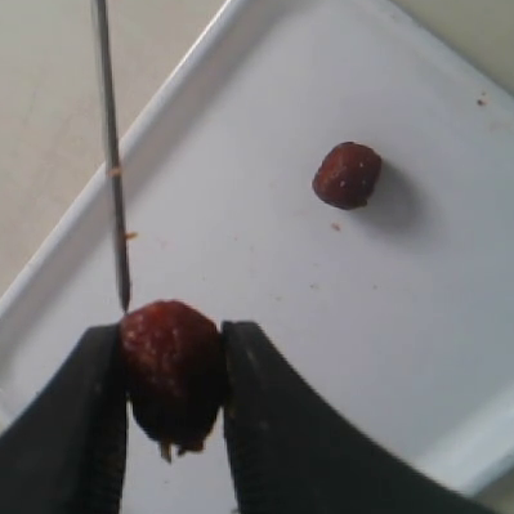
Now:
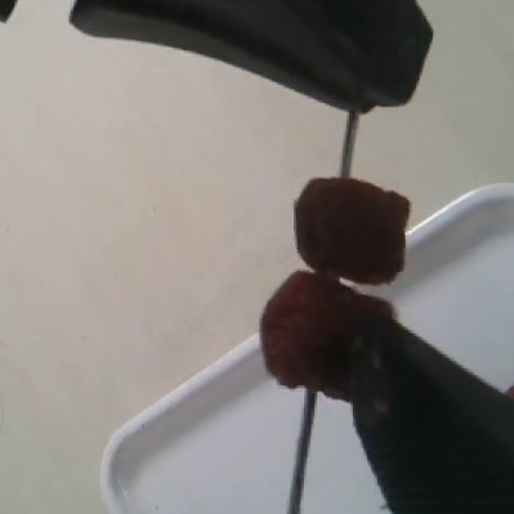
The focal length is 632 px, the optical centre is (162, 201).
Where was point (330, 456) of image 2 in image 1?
[180, 287]
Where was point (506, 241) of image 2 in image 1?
[290, 23]
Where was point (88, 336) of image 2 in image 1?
out of view
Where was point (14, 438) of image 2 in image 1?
out of view
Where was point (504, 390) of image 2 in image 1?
[317, 174]
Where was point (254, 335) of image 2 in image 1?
[82, 195]
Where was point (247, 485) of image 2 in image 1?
hidden
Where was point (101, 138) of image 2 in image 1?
out of view
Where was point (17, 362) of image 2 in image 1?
out of view
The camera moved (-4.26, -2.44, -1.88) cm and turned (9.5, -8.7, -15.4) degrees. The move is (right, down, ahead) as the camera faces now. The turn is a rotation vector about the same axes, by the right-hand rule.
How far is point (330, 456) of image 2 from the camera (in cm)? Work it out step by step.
Same point in image 1: (180, 287)
Lens distortion: small
With the camera's turn undone = (180, 287) rotated by (-9.5, 8.7, 15.4) degrees = (239, 413)
Parallax in x = 239 - 330 = -91 px
Pixels from centre = 239 - 162 = 77 px
Depth = (focal length · move right - pixels from centre · move ahead) / parallax = (632 · (-4.26) - 77 · (-1.88)) / (-91) = (-2692.32 - (-144.76)) / (-91) = -2547.56 / (-91) = 28.0 cm
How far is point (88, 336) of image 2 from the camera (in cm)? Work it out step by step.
Same point in image 1: out of view, so can't triangulate
Depth by eye ≈ 36.3 cm
